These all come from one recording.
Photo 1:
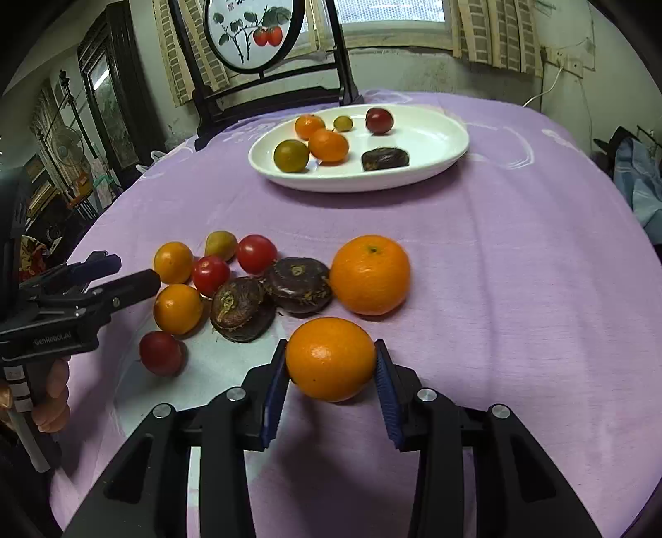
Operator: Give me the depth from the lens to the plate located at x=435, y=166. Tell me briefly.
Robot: 7.1 inches, roughly.
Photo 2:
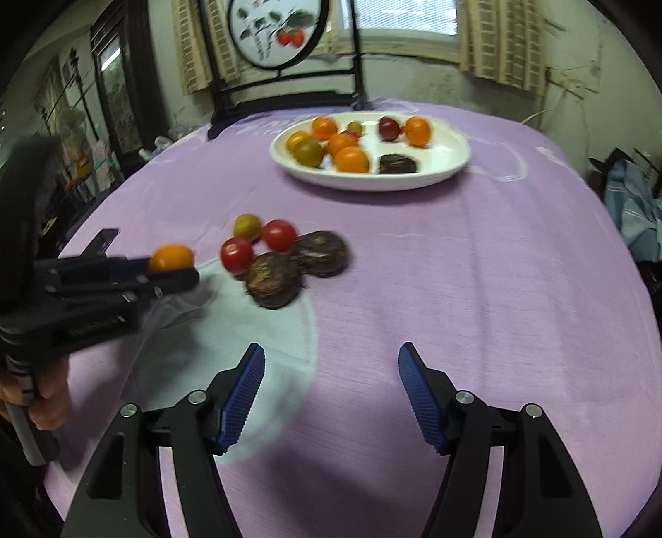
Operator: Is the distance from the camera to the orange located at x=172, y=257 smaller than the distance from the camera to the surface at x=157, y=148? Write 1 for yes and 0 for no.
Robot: 1
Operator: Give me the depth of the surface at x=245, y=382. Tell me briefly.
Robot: 3.6 inches, roughly.
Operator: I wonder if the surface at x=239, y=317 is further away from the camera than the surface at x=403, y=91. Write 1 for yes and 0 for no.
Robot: 0
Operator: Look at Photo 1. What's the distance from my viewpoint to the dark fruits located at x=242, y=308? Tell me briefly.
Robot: Looks like 5.5 inches.
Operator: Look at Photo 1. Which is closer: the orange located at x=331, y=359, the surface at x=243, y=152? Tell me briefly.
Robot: The orange located at x=331, y=359 is closer to the camera.
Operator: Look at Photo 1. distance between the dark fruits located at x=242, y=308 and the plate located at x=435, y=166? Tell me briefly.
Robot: About 7.0 inches.
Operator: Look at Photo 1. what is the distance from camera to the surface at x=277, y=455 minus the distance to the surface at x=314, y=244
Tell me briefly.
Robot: -3.4 inches, approximately.
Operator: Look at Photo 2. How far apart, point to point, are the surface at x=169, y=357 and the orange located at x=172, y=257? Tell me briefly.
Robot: It comes to 2.9 inches.
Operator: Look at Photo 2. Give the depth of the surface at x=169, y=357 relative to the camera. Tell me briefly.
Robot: 6.1 inches.
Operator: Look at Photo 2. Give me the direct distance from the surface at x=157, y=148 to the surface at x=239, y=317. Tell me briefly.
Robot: They're about 52.9 inches apart.
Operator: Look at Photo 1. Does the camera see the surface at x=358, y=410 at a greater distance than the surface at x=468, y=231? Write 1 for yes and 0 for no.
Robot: 0
